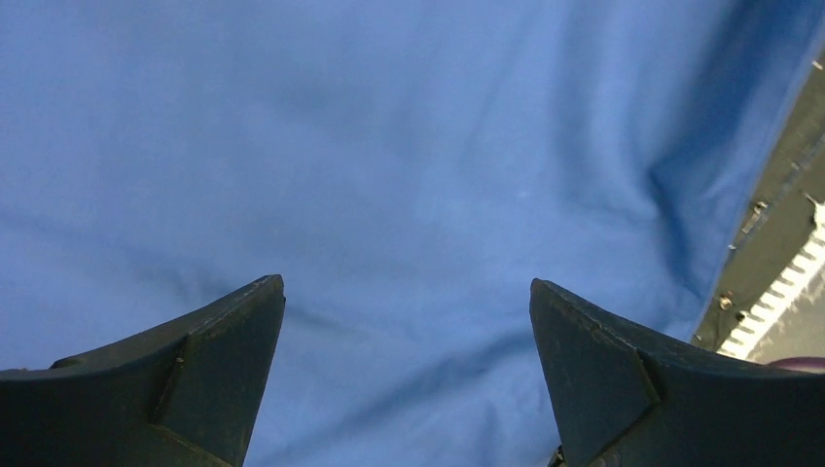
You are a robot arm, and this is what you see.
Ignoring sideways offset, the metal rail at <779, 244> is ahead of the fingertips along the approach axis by nine centimetres.
